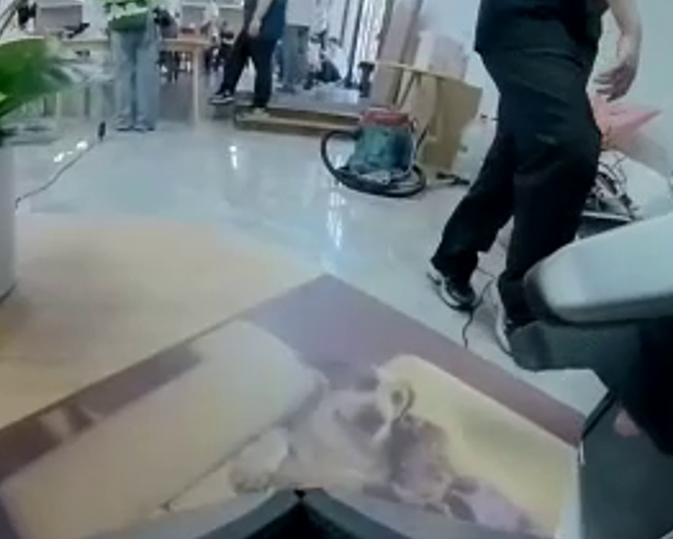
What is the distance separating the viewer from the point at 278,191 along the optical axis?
1989 millimetres

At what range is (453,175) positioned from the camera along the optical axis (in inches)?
118.94

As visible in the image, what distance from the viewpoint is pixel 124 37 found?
2417 mm

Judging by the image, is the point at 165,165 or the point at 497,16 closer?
the point at 497,16

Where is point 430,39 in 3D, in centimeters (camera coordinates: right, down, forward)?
(64.3, -154.2, 242.0)

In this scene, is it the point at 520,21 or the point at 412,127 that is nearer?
the point at 520,21

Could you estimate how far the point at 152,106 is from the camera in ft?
9.459

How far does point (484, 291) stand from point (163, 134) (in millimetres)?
2650

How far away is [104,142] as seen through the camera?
96.79 inches

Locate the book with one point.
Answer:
(350, 409)

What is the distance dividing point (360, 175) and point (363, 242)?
84.5cm

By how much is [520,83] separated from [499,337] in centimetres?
74.7

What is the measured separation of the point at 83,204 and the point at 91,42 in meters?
2.229

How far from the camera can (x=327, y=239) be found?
1.556 metres

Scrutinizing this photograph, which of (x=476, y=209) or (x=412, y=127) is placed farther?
(x=412, y=127)

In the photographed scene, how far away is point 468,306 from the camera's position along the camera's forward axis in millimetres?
1306

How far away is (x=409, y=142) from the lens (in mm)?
2448

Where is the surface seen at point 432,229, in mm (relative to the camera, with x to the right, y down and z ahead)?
(476, -199, 1910)
